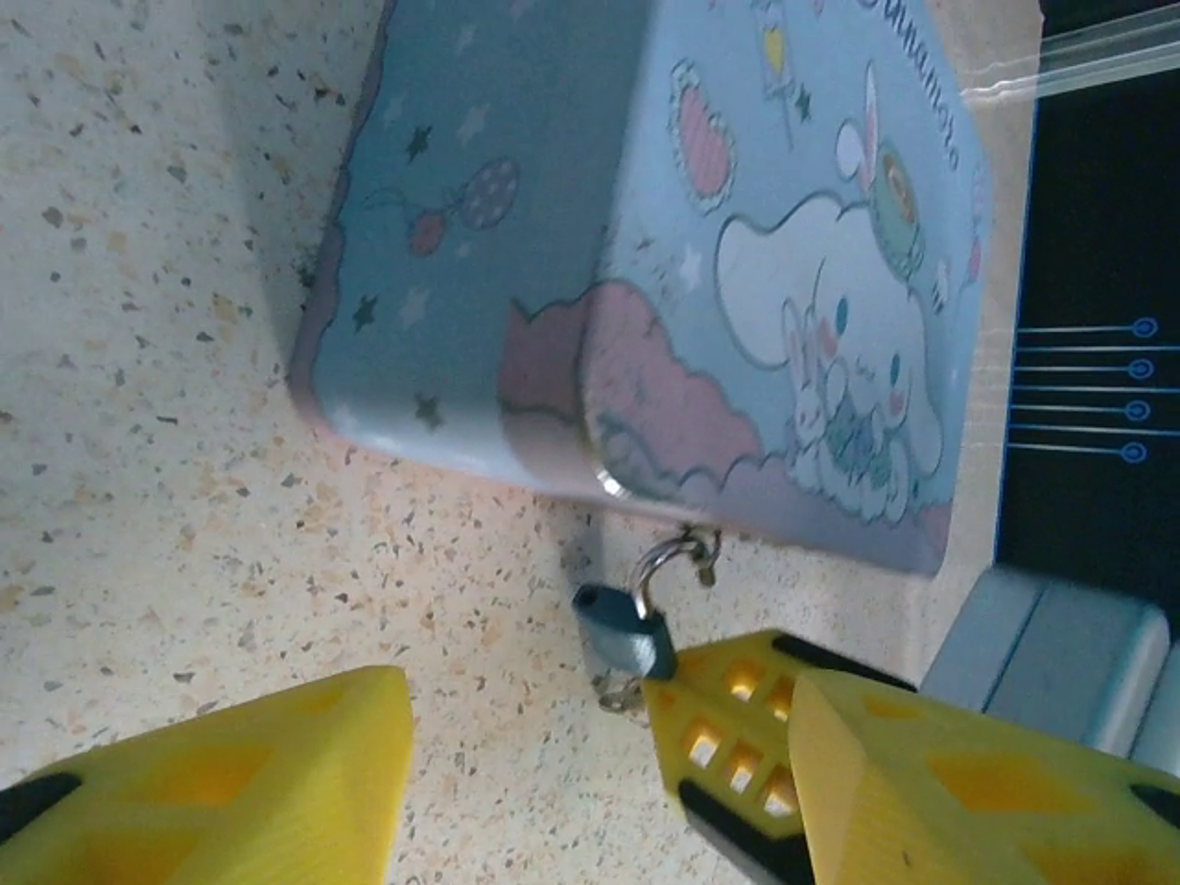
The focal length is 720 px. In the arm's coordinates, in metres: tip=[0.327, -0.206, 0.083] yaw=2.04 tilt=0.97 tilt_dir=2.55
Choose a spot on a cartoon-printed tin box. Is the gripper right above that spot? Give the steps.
Cartoon-printed tin box: pixel (653, 253)
Where the gripper would land: (308, 604)
Offset right in the picture ~ 0.006 m
Offset up in the picture ~ 0.059 m
Picture right, in the arm's axes = (cos(yaw), sin(yaw)) = (cos(2.04), sin(2.04)) = (-0.452, 0.892)
Picture up, in the arm's axes = (-sin(yaw), cos(yaw)) = (-0.892, -0.452)
Move = offset right * picture right + offset up * picture up = 0.006 * (-0.452, 0.892) + 0.059 * (-0.892, -0.452) = (-0.055, -0.021) m
Goal = tip + move = (0.327, -0.206) + (-0.055, -0.021) = (0.272, -0.227) m
Length of the move = sqrt((-0.055)**2 + (-0.021)**2) = 0.059 m
Lined up (within 0.02 m)? 0.059 >= 0.02, so no
